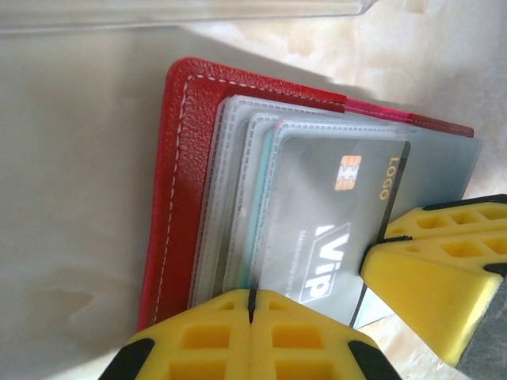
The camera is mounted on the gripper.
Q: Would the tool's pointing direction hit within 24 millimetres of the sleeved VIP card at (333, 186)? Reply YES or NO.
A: NO
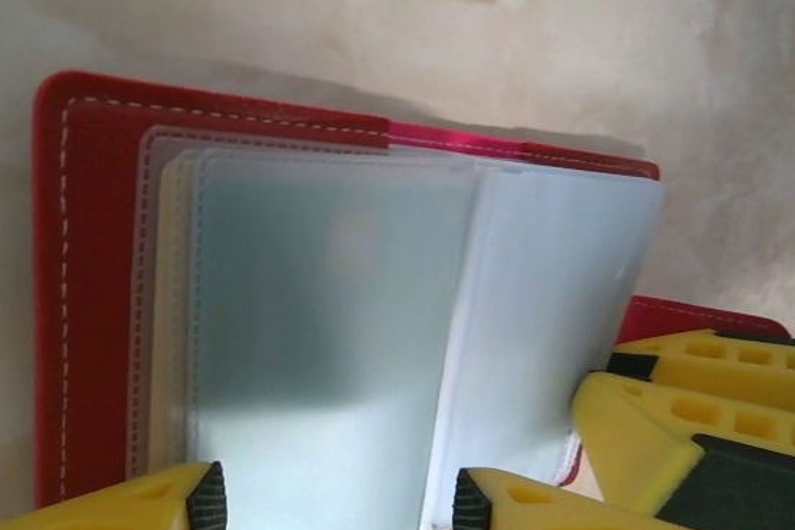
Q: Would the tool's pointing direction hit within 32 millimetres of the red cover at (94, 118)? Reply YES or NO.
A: NO
